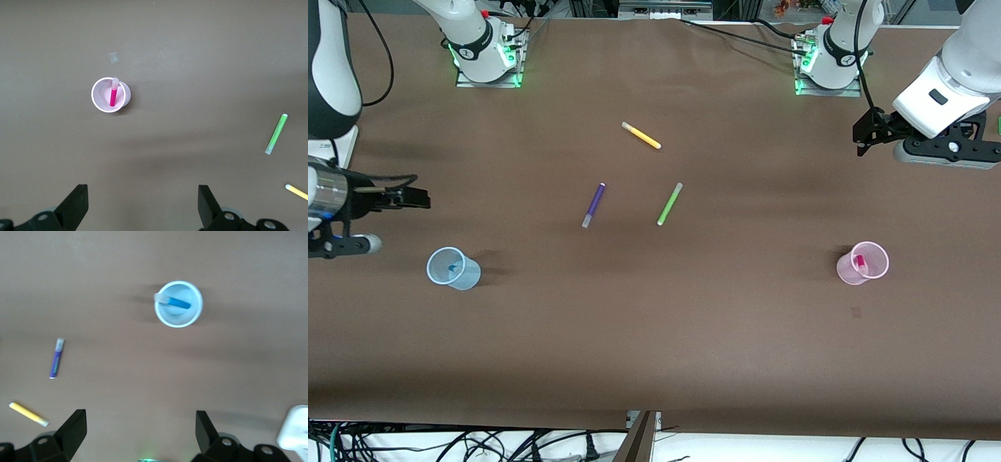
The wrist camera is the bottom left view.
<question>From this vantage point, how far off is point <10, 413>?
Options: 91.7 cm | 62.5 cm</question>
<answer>62.5 cm</answer>
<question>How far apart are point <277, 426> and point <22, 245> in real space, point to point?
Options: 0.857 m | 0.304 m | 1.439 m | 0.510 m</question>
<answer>0.857 m</answer>
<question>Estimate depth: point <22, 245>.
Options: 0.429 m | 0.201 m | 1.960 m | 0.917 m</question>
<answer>0.429 m</answer>
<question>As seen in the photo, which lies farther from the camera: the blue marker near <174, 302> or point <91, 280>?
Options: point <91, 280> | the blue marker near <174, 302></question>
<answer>point <91, 280></answer>
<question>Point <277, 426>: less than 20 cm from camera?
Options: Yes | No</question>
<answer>No</answer>
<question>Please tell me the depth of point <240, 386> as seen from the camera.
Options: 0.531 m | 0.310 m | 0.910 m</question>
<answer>0.531 m</answer>
